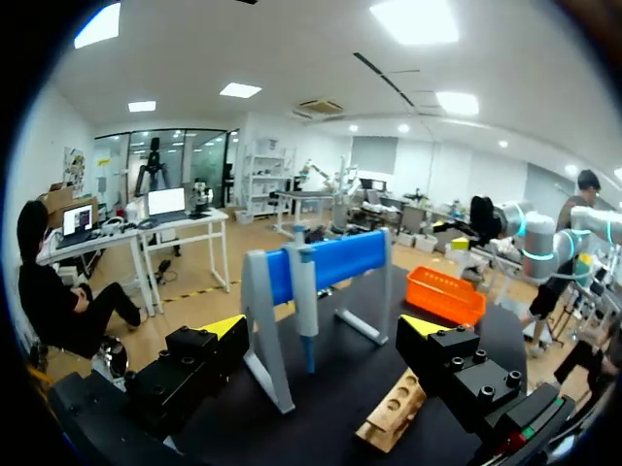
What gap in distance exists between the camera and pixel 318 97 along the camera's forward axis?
10.281 ft

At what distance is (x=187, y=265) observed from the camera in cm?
218.4

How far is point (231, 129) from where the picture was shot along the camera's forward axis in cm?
463.4

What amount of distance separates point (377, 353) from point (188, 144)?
19.617ft

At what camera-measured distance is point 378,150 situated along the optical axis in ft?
17.962

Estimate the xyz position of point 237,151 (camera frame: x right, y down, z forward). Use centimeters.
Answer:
(-201.6, -220.4, 436.1)

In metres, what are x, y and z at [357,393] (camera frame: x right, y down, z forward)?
(0.069, 0.289, 0.314)

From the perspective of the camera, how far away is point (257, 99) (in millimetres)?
3212

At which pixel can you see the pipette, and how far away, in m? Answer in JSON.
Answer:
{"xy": [304, 302], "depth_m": 0.247}

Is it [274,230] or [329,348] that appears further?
[274,230]

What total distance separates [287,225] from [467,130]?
4232 mm

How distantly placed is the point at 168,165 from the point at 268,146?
9.094 feet

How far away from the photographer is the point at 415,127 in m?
3.769

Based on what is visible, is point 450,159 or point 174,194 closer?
point 174,194

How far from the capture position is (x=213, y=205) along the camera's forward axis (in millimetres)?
5268

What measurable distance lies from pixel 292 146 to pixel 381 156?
2568mm

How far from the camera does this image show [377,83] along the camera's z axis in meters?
2.261

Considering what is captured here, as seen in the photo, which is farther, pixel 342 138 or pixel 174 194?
pixel 342 138
